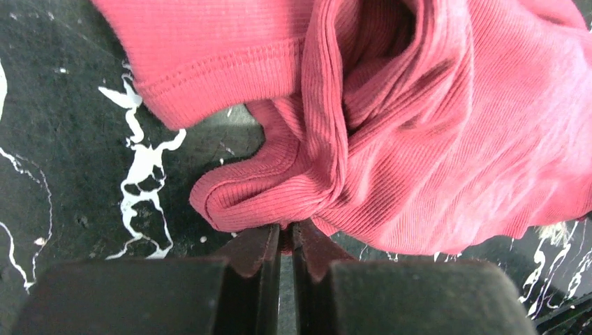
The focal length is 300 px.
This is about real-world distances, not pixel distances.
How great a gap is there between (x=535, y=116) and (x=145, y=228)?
0.19 meters

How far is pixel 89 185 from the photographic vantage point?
11.4 cm

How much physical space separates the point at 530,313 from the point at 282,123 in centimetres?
39.5

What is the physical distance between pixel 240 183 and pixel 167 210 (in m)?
0.04

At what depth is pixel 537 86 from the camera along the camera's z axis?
13.6 cm

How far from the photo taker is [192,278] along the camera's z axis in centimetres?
3.2

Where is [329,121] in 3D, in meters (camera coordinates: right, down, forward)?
(0.013, -0.016, 0.099)

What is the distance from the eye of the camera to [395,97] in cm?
9.3

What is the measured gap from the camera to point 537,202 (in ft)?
0.73

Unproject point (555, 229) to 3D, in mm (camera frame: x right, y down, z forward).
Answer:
(255, 57, 287)

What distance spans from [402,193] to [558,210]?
0.21 meters

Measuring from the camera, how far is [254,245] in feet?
0.29

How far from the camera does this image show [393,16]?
9.5 cm

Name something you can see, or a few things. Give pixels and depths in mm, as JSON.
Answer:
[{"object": "maroon garment", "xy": [433, 139], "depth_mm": 116}]

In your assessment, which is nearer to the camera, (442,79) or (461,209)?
(442,79)

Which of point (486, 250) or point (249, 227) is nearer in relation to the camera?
point (249, 227)

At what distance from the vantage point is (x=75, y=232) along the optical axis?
0.12m

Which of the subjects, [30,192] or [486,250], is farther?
[486,250]
